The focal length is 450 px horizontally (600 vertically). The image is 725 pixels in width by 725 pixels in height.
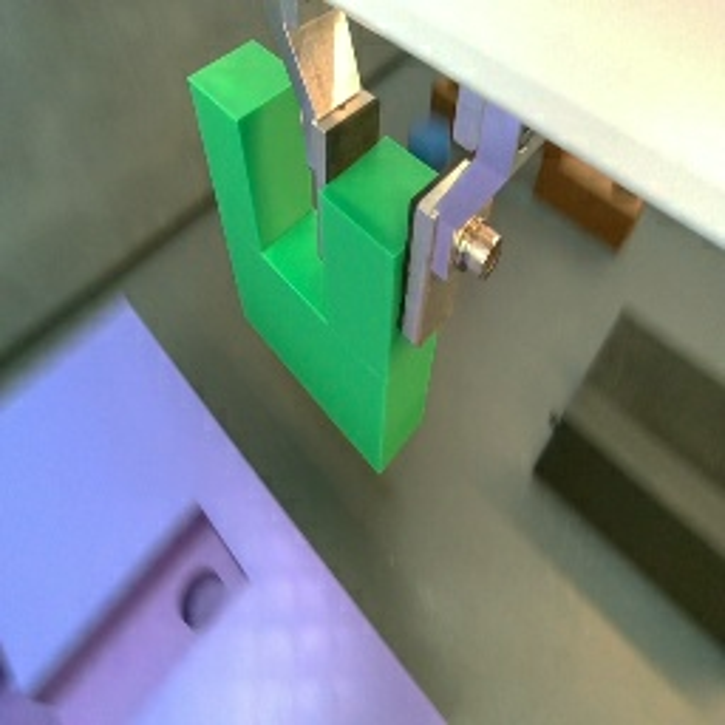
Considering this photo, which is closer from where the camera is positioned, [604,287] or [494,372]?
[494,372]

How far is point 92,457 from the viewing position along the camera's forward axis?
19.2 cm

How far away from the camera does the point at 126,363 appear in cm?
21.4

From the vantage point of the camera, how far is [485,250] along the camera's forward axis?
0.114 metres

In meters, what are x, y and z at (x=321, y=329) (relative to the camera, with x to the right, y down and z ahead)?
(-0.013, -0.011, 0.182)

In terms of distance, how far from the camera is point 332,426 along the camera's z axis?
0.860 feet

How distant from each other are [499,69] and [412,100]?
37.8 cm

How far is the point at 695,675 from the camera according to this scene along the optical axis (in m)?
0.205

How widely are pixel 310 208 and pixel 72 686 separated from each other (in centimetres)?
17.7

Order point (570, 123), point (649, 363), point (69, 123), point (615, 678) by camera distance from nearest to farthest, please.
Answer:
point (570, 123) → point (615, 678) → point (649, 363) → point (69, 123)

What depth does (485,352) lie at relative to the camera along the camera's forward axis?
11.27 inches

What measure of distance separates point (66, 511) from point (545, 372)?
263 mm

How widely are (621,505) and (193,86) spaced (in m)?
0.235

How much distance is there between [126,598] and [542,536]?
199 millimetres

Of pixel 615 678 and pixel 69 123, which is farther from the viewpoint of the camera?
pixel 69 123

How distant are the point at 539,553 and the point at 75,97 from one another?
0.352 m

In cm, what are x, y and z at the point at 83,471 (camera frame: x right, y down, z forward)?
(-11.6, 3.4, 18.9)

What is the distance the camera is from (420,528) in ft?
0.771

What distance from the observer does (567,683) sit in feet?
0.664

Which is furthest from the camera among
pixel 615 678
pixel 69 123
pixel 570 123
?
pixel 69 123

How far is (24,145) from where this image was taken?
27.5cm

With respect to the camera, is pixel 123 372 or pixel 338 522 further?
pixel 338 522

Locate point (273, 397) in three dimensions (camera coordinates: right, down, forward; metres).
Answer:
(-0.049, 0.015, 0.270)
